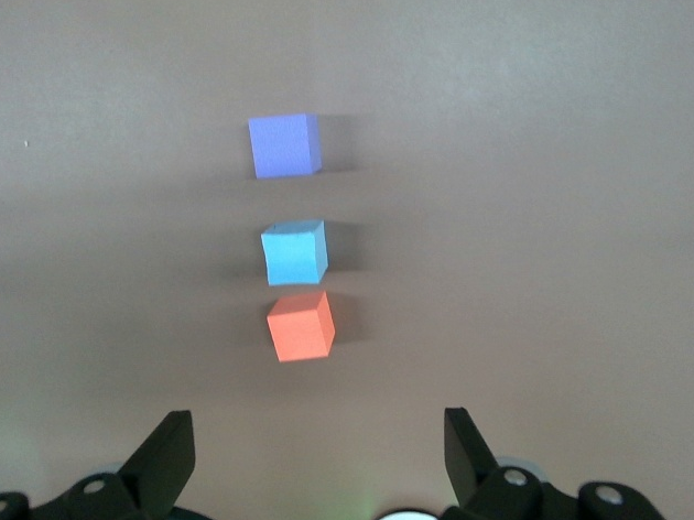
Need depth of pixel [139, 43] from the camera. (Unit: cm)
47.8 cm.
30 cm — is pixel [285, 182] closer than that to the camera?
No.
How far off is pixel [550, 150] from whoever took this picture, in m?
0.461 m.
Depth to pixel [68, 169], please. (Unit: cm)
53.7 cm.
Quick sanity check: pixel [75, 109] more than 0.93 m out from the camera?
No.
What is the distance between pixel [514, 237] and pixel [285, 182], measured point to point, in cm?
27.7 cm.
